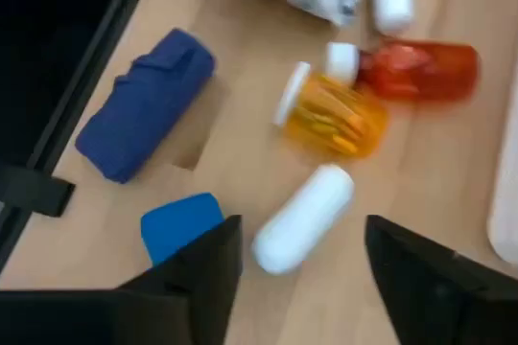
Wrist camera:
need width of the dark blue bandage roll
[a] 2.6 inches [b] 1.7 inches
b
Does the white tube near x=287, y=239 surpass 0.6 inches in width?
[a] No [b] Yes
b
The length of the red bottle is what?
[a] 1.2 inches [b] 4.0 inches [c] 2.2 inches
b
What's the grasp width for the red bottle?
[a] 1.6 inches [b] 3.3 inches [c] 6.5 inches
a
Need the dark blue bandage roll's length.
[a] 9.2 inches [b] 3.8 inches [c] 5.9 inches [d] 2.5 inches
b
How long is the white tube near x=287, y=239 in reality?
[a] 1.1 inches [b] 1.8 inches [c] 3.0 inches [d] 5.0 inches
c
